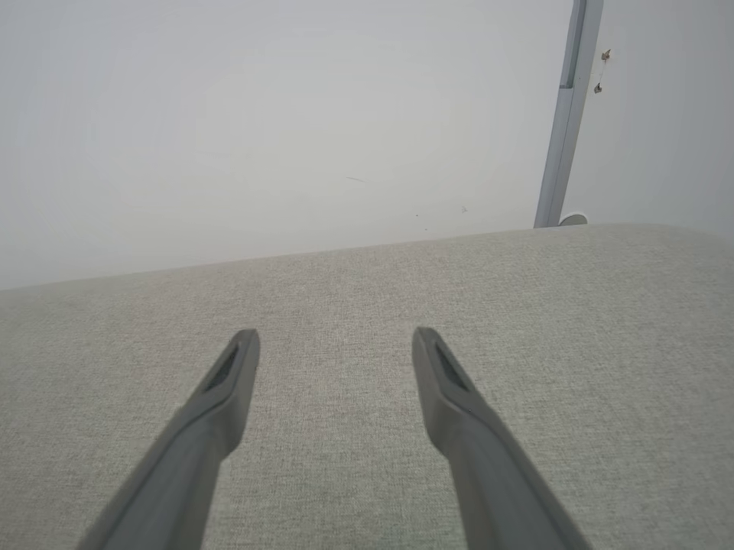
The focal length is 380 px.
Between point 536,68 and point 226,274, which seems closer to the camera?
point 226,274

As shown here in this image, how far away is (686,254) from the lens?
35.7 cm

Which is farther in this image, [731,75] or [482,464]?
[731,75]

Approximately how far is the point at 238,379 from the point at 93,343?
27.8cm

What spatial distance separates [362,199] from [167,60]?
0.966ft

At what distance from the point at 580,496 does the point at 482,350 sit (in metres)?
0.095

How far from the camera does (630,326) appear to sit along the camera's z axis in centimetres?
27.3

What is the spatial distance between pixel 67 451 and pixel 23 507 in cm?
3.4

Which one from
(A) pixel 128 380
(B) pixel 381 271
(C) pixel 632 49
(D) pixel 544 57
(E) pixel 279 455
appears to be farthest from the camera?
(C) pixel 632 49

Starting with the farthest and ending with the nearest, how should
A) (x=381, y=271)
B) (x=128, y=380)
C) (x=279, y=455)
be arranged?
1. (x=381, y=271)
2. (x=128, y=380)
3. (x=279, y=455)

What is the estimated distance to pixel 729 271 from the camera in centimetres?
33.1

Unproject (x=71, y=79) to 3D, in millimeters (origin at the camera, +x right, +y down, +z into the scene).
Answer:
(-352, -236, 412)

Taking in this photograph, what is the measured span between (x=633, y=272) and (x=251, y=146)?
430 mm

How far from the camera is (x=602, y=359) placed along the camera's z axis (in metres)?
0.250

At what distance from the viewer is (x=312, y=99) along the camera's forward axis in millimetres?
464

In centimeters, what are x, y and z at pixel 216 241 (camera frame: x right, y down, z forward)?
(-22.1, -5.0, 54.4)

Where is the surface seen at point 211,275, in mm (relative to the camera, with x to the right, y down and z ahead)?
(-156, 1, 371)

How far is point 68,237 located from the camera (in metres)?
0.516

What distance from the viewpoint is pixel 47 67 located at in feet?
1.319

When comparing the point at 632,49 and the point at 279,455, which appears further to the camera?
the point at 632,49

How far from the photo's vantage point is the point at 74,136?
446mm

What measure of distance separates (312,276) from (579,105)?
1.540 ft

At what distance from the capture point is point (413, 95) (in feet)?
1.561
